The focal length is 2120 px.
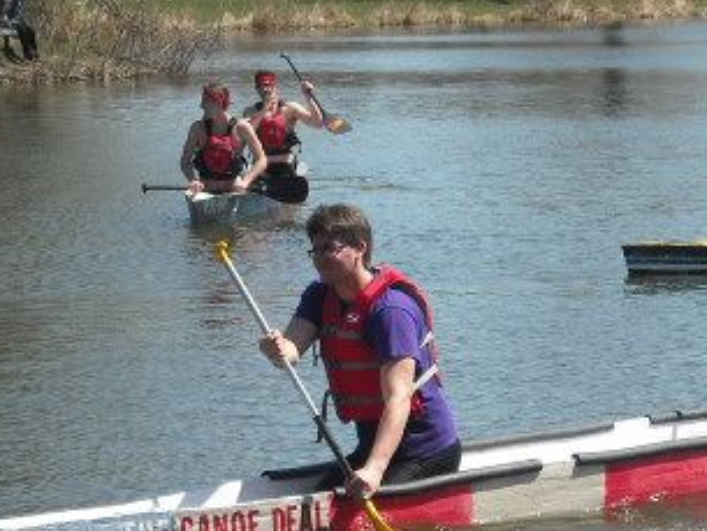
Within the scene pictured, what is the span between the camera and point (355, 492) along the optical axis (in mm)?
9978

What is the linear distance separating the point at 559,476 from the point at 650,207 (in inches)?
519

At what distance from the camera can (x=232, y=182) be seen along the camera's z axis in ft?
72.9

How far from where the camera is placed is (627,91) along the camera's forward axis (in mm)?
41104

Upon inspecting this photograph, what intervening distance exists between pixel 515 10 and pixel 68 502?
6244cm

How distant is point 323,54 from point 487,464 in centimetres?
4438

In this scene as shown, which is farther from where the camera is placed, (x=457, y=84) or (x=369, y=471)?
(x=457, y=84)

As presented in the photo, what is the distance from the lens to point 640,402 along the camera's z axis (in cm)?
1393

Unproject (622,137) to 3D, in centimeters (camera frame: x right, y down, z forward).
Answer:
(405, -192, 3185)

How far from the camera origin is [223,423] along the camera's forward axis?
44.8 ft

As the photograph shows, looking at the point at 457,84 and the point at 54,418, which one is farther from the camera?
the point at 457,84

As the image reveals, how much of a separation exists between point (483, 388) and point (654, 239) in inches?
284

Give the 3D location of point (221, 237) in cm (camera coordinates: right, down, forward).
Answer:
(-133, -28, 2148)

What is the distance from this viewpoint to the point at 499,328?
16.6 metres

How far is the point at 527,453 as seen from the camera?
11.4 meters

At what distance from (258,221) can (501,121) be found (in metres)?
13.0

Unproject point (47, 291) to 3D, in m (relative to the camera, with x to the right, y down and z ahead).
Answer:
(-2.69, 0.22, 18.91)

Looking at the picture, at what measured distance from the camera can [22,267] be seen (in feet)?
66.6

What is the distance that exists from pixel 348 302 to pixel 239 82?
3446 cm

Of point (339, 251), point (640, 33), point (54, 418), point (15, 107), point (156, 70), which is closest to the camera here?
point (339, 251)

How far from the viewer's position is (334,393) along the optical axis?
404 inches

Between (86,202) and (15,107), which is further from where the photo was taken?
(15,107)

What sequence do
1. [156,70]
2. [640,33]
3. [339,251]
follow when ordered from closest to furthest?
[339,251]
[156,70]
[640,33]
